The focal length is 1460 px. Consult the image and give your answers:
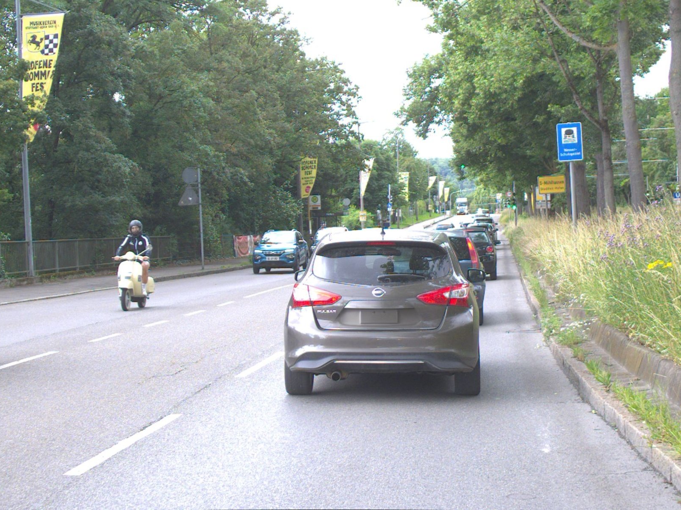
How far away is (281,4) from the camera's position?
262ft

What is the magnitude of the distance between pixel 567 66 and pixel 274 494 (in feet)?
104

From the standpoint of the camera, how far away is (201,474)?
9.04 metres

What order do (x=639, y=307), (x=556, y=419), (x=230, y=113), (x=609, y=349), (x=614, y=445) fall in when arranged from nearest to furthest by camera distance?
(x=614, y=445), (x=556, y=419), (x=639, y=307), (x=609, y=349), (x=230, y=113)

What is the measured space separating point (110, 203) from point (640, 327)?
34849mm

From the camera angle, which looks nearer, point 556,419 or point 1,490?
point 1,490

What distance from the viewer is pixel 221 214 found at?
6354 centimetres

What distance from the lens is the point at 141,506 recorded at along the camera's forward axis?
8.04 m

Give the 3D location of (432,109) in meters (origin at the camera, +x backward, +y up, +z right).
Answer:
(-61.05, 6.08, 3.85)

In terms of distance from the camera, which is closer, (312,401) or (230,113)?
(312,401)

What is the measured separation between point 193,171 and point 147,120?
263 cm

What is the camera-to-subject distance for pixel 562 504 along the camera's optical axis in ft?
27.0

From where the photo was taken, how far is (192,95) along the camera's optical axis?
51.8m

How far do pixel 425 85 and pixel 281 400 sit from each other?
167ft

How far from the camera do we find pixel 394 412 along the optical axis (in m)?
12.1

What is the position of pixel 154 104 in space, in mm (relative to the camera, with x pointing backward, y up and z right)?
(-53005, 5455, -6769)

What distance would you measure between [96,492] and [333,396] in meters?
5.10

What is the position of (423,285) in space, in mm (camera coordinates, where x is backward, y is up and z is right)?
(-12571, -259, 715)

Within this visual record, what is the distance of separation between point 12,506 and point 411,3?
2392cm

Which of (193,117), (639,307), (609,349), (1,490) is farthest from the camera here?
(193,117)

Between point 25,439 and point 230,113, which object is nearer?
point 25,439

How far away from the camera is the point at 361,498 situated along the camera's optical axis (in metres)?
8.29

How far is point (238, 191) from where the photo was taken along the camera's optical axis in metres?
67.6
